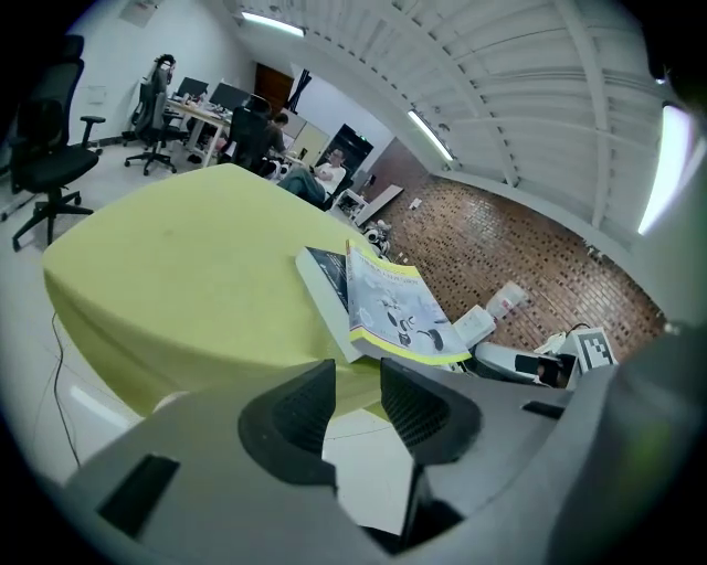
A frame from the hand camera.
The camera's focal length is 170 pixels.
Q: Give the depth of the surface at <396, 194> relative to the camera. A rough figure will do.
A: 4.5 metres
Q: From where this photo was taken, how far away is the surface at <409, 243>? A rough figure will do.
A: 3.5 metres
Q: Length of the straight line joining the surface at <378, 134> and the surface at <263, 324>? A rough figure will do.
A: 8.9 metres
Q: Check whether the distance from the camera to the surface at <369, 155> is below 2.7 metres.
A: no
